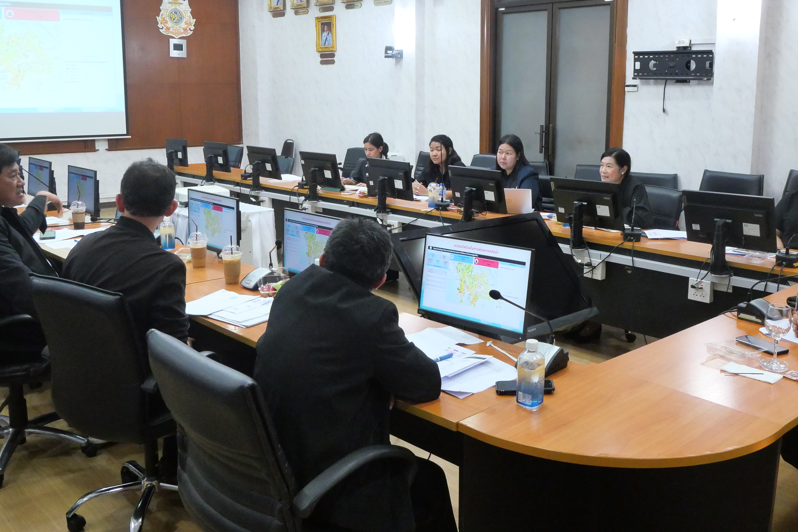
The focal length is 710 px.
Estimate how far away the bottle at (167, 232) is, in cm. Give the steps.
Opposite edges: (166, 216), (168, 250)
Physical span ≈ 19.1 cm
Span in pixels = √((168 − 166)² + (250 − 216)²) = 34 px
Depth = focal length × physical span / span in pixels = 710 × 19.1 / 34 = 398.9 cm
